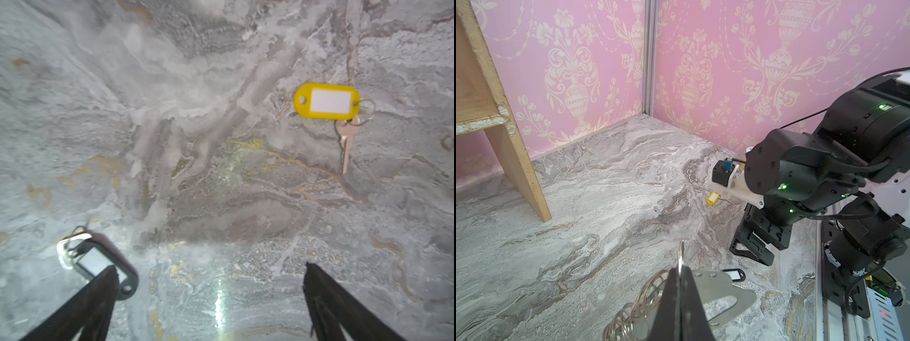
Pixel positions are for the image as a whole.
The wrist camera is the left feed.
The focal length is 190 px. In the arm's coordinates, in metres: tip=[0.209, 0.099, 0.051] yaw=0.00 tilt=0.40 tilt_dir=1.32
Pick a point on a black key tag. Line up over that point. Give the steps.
Black key tag: pixel (93, 259)
Spot straight below the gripper: (201, 237)
Gap right in the image ~ -0.073 m
Gap up in the image ~ -0.010 m
Image right, in the arm's axes = (cos(yaw), sin(yaw)) = (cos(0.00), sin(0.00)) = (1.000, 0.000)
Image up, in the arm's axes = (-sin(yaw), cos(yaw)) = (0.000, 1.000)
Move = gap right * image right + gap up * image up = -0.073 * (1.000, 0.000) + (-0.010) * (0.000, 1.000) = (-0.073, -0.010) m
Target = tip + move = (0.209, 0.099) + (-0.073, -0.010) = (0.136, 0.089) m
Length of the move = sqrt((-0.073)**2 + (-0.010)**2) = 0.074 m
Lined up before moving (within 0.02 m)? 0.074 >= 0.02, so no
